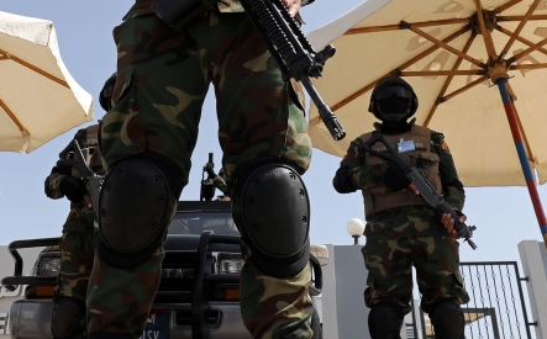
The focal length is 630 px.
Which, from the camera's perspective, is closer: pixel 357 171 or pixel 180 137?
pixel 180 137

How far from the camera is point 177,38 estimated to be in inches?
69.3

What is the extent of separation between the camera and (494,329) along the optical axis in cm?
935

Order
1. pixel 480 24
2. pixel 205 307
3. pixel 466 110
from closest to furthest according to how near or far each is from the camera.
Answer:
1. pixel 205 307
2. pixel 480 24
3. pixel 466 110

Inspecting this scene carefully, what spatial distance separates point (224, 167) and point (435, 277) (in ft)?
8.20

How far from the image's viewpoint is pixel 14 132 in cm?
576

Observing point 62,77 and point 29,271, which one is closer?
point 62,77

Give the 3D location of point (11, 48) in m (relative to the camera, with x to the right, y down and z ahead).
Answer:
(-2.13, -0.98, 4.90)

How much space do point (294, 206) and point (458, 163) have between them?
4.46 m

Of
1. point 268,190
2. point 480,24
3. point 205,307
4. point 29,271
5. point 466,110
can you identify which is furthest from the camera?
point 29,271

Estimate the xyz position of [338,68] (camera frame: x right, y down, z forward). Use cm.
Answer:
(50, -80, 493)

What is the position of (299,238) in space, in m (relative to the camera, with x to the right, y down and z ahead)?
(0.06, 0.18, 1.66)

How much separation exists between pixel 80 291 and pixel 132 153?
7.04 feet

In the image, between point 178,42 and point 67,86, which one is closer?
point 178,42

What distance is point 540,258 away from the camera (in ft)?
32.1

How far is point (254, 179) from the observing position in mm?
1654

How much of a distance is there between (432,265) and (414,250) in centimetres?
13

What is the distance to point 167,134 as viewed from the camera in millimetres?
1673

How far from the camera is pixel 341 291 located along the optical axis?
9.47m

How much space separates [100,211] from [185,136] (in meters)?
0.30

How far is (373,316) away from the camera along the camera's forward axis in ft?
12.8

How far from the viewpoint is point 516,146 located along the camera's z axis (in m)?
4.65

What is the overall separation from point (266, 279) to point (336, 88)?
3.60 meters
